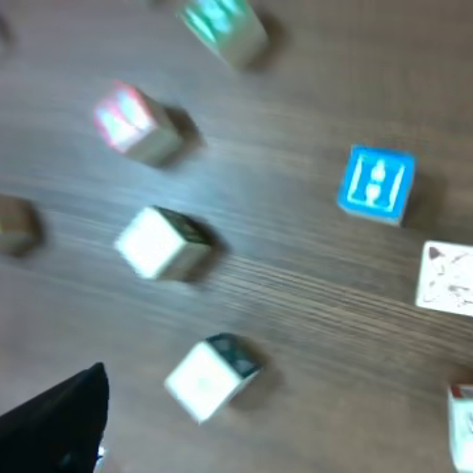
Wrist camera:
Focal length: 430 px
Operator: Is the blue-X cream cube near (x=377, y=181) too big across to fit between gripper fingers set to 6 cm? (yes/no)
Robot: No.
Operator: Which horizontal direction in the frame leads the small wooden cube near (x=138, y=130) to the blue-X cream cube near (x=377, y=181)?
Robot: Right.
